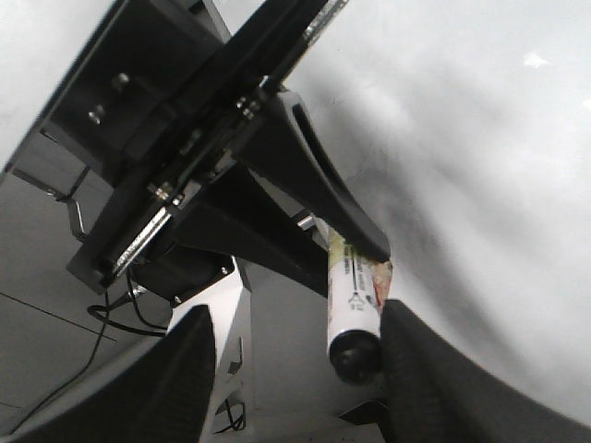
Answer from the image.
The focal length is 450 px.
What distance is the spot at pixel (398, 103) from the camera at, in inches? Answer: 12.1 inches
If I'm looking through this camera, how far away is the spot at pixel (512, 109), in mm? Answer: 225 millimetres
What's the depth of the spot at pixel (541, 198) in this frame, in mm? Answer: 211 millimetres
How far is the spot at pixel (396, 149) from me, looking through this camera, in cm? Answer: 30.7 centimetres
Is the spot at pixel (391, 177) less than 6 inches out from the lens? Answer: No
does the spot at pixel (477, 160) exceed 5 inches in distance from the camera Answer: Yes
